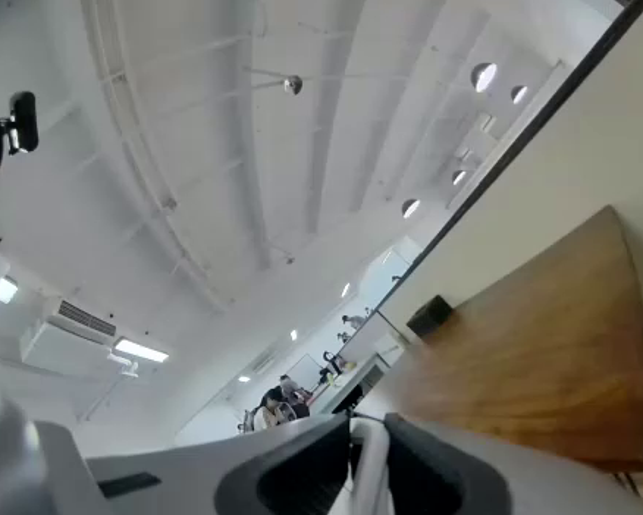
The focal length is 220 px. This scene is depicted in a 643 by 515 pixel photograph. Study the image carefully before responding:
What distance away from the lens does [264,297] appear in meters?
5.179

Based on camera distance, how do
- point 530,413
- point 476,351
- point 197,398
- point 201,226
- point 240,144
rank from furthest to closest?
1. point 197,398
2. point 201,226
3. point 240,144
4. point 476,351
5. point 530,413

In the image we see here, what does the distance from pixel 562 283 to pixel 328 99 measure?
383.4cm

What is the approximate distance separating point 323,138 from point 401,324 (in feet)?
11.390

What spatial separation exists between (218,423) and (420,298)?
622.4 centimetres

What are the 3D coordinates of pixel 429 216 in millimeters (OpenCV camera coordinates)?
(2917, -1233, 5701)

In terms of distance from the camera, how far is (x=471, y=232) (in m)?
0.642

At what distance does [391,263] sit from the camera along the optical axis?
5.920 meters

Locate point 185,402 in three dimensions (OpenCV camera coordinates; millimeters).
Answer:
(-3408, 3204, 4315)

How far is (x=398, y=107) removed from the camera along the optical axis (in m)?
3.721

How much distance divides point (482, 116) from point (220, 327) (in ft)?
25.746

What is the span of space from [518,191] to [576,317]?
42.3 centimetres

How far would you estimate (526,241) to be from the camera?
493 mm

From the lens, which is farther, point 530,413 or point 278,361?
point 278,361

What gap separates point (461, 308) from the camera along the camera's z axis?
743 millimetres

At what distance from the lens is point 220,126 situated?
2.669 m

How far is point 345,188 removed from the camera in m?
5.026

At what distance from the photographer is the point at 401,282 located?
1076 mm

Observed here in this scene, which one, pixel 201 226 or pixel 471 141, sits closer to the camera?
pixel 201 226

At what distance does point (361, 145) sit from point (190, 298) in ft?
14.565

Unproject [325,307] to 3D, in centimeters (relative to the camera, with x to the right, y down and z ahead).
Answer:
(6.9, 118.7, 523.6)

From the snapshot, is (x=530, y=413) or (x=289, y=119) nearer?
(x=530, y=413)

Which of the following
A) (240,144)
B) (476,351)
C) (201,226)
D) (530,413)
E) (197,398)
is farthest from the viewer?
(197,398)
